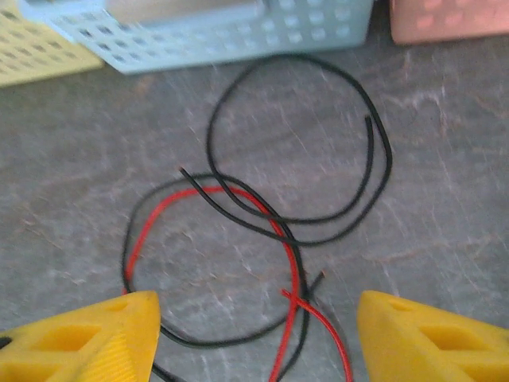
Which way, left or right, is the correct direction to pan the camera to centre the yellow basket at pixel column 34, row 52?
Left.

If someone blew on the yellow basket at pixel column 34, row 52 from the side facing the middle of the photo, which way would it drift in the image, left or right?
Left.

